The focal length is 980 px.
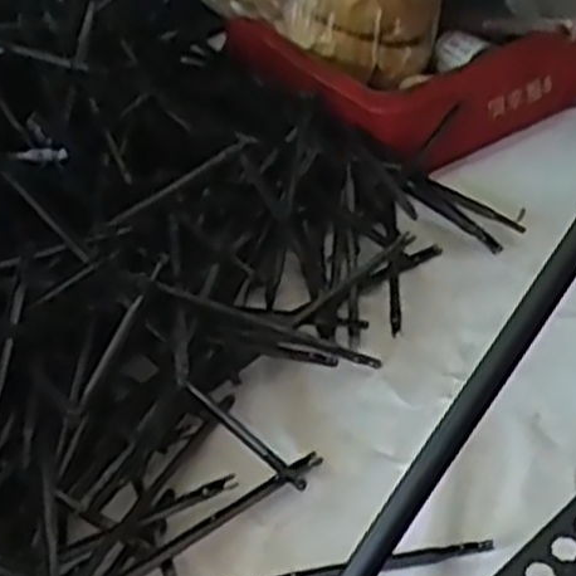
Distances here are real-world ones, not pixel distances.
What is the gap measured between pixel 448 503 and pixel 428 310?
0.417 ft

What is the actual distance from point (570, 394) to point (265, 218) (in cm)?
17.8

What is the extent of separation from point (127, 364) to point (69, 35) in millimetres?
187

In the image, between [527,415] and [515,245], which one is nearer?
[527,415]

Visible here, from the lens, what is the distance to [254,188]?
1.677 feet

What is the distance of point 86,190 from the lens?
0.472 meters

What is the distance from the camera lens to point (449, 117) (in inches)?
22.63

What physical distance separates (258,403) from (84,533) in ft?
0.316

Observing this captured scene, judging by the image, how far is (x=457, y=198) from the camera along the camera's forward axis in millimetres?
534

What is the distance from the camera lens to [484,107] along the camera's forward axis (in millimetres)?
583

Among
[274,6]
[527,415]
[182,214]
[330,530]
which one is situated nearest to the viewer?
[330,530]

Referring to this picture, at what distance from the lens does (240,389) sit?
1.482 ft

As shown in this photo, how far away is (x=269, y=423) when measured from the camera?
0.436m

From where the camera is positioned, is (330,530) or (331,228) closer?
(330,530)

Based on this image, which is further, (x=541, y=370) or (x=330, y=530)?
(x=541, y=370)

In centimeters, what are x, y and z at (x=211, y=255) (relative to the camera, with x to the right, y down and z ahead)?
(-3.6, -1.5, 46.4)

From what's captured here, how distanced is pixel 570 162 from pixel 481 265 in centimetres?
9.5

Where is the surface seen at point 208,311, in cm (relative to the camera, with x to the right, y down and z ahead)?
(-3.5, 1.1, 43.9)

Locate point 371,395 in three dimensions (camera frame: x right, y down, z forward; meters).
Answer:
(0.038, 0.049, 0.442)

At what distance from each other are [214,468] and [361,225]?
0.157 m

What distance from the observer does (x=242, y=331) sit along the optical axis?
441mm

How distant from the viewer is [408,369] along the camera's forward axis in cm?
45.4

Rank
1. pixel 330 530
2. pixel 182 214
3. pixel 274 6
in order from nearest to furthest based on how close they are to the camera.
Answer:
1. pixel 330 530
2. pixel 182 214
3. pixel 274 6
